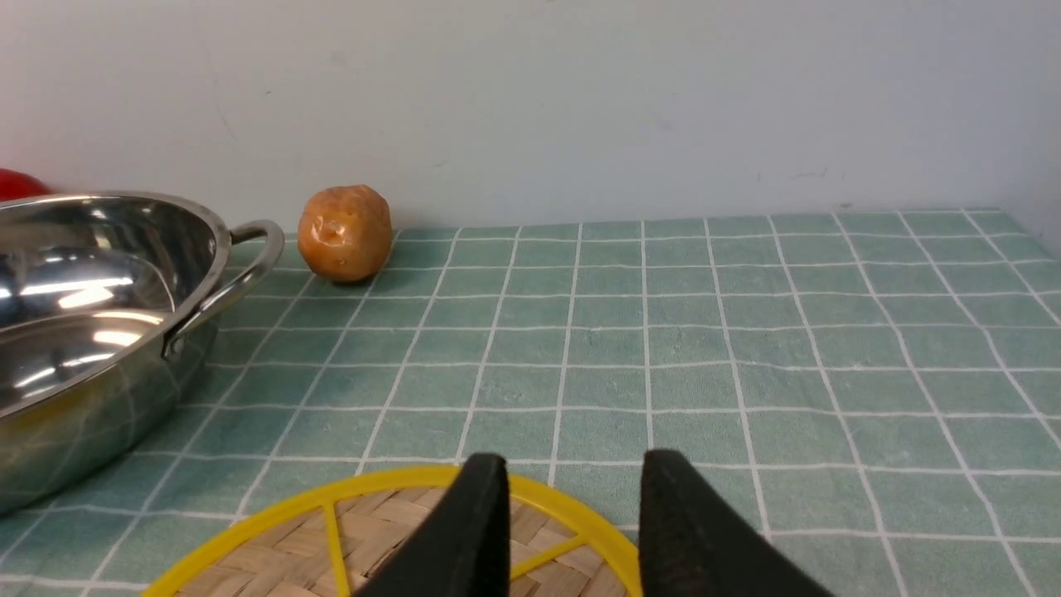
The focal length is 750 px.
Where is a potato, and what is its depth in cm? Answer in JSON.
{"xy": [346, 232], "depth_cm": 47.6}
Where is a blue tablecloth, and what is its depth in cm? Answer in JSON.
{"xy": [746, 348], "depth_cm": 40.2}
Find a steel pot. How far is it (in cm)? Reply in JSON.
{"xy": [100, 332], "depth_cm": 46.7}
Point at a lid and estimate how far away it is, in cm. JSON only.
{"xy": [331, 539], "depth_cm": 29.4}
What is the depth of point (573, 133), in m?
0.51
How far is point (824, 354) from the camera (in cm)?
39.1
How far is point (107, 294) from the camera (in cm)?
47.7
